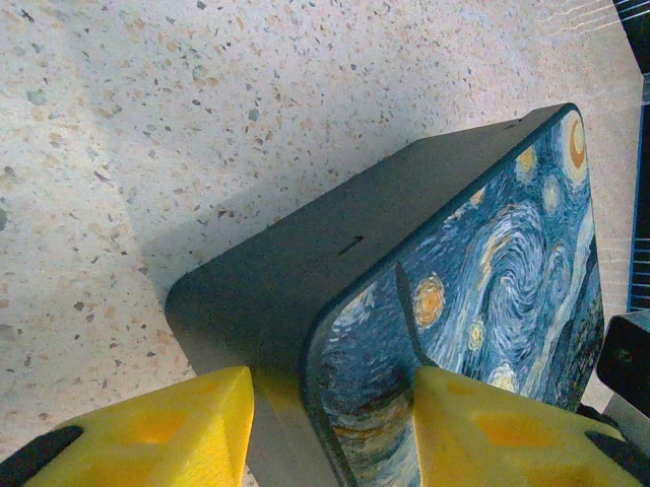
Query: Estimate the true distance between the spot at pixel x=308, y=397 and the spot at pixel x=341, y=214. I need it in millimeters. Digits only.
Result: 69
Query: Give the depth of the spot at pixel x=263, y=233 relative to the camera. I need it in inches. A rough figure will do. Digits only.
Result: 6
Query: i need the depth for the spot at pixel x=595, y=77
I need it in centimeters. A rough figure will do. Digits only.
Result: 44
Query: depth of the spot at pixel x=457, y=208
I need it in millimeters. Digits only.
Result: 103
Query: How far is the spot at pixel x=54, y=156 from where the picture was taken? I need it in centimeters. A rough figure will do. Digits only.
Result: 11
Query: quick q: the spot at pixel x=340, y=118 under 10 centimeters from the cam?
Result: No.
